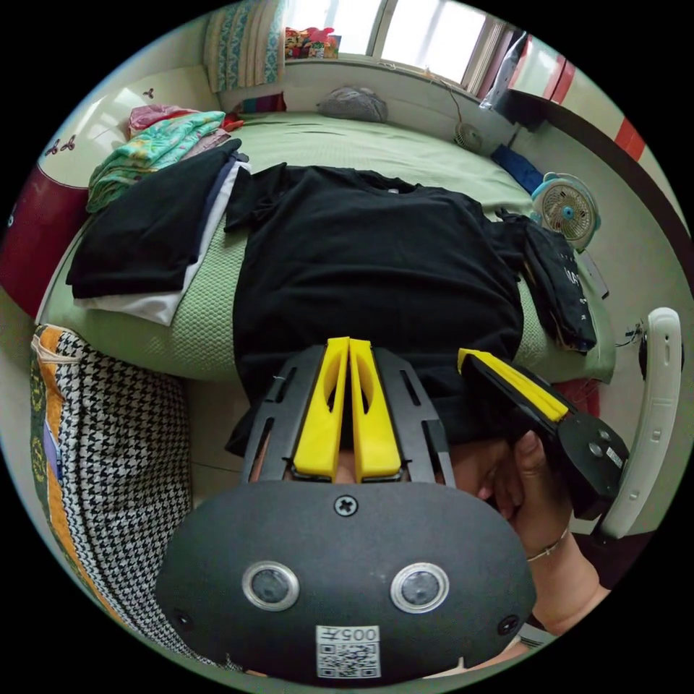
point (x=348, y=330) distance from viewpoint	10 inches
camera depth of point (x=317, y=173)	12 inches
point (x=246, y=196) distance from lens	11 inches
